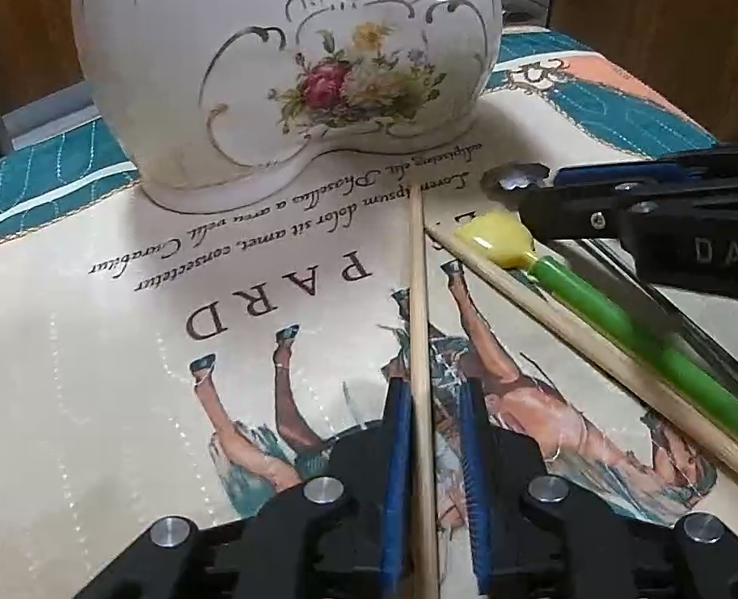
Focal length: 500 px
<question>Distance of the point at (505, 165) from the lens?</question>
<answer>19.7 centimeters</answer>
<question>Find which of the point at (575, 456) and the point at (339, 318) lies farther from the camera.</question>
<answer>the point at (339, 318)</answer>
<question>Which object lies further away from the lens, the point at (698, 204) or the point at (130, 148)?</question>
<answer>the point at (130, 148)</answer>
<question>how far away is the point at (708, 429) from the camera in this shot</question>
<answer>11.6 centimeters</answer>
